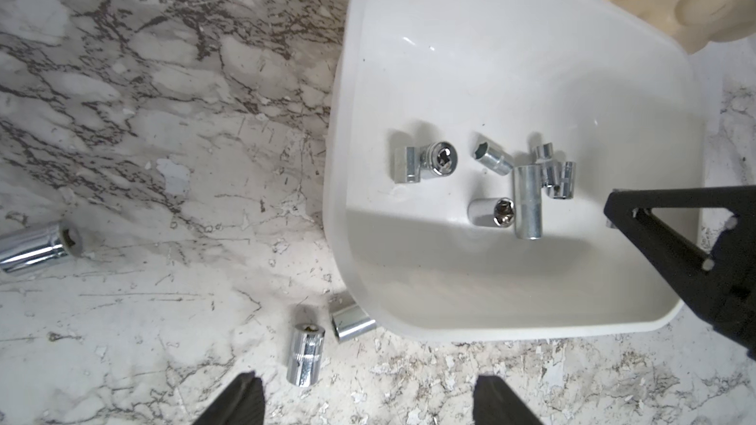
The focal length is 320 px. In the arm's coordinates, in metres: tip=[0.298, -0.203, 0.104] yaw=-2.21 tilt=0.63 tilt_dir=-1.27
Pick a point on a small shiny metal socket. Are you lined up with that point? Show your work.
Small shiny metal socket: at (492, 157)
Going straight down, the gripper lands at: (300, 307)
Offset right in the picture ≈ 0.121 m
Offset up in the picture ≈ 0.082 m
Picture right, in the arm's axes = (cos(yaw), sin(yaw)) = (cos(-2.21), sin(-2.21)) = (-0.597, -0.803)
Picture up, in the arm's axes = (-sin(yaw), cos(yaw)) = (0.803, -0.597)
Move = offset right * picture right + offset up * picture up = 0.121 * (-0.597, -0.803) + 0.082 * (0.803, -0.597) = (-0.006, -0.146) m
Target = tip + move = (0.298, -0.203) + (-0.006, -0.146) = (0.292, -0.349) m
Length of the move = sqrt((-0.006)^2 + (-0.146)^2) = 0.146 m
Lined up (within 0.02 m)? 0.146 >= 0.02, so no
